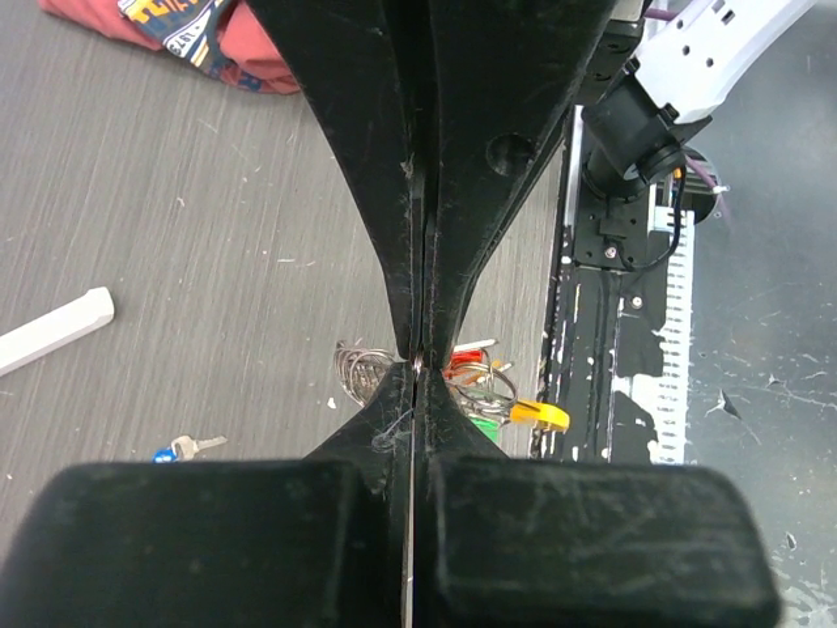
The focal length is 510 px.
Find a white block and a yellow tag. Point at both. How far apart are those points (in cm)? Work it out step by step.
White block: at (88, 313), depth ≈ 49.8 cm
Yellow tag: at (553, 418), depth ≈ 18.5 cm
Offset across the image ≈ 37.6 cm
Depth offset = 49.8 − 18.5 = 31.3 cm
Total distance = √(offset across the image² + depth offset²) = √(37.6² + 31.3²) = 48.9 cm
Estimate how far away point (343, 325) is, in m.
0.506
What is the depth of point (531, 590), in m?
0.030
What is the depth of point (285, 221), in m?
0.532
